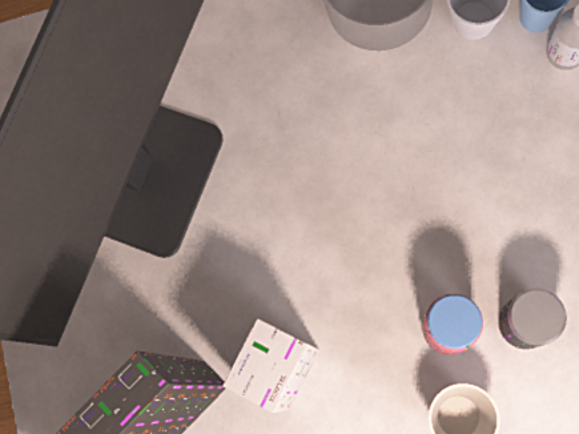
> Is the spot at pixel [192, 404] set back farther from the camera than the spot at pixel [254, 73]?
Nope
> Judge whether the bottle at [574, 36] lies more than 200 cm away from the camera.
Nope
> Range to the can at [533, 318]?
103.5 cm
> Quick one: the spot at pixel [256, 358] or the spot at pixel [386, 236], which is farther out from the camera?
The spot at pixel [386, 236]
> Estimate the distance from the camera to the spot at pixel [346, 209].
120.9 cm
